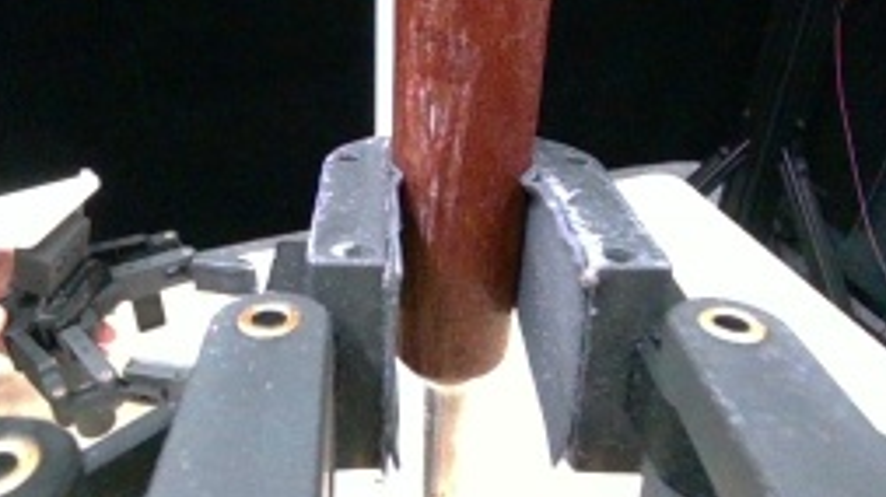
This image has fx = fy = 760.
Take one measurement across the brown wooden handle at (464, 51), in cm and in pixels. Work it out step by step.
Actual size ≈ 1.6 cm
Edges: (398, 50), (545, 53)
Apparent size = sqrt((545 - 398)^2 + (53 - 50)^2) = 147 px
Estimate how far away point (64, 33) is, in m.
1.002
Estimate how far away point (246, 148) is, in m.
1.167
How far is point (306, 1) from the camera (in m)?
1.091
